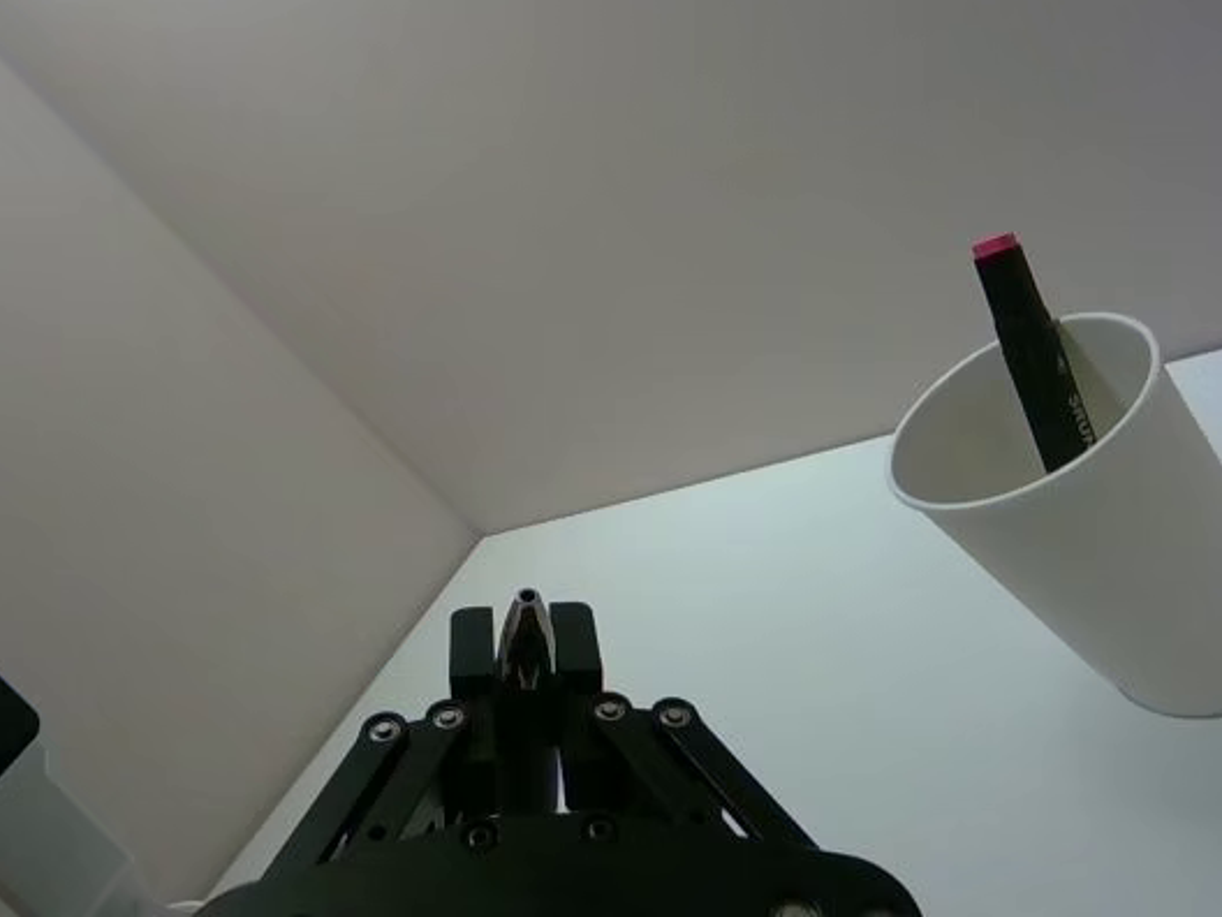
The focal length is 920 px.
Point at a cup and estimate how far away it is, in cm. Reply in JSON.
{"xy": [1119, 545], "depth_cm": 25.8}
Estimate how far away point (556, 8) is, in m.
0.48
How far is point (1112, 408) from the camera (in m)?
0.29
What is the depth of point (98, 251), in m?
0.82
